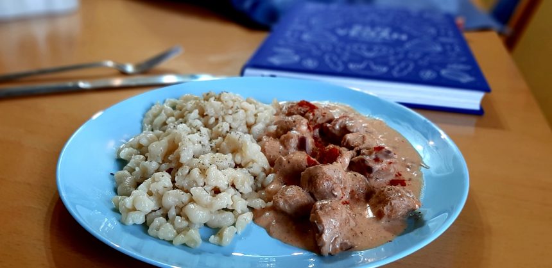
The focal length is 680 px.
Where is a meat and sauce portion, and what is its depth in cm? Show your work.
Location: (336, 179)
Edges: (262, 150), (418, 207)
Span in the image = √((418 - 262)² + (207 - 150)²) = 166 px
Actual span ≈ 10.0 cm
Depth = focal length · actual span / span in the image = 680 · 10.0 / 166 = 41.0 cm
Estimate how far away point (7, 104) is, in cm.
51.4
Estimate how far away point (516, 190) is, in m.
0.446
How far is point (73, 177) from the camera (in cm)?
38.4
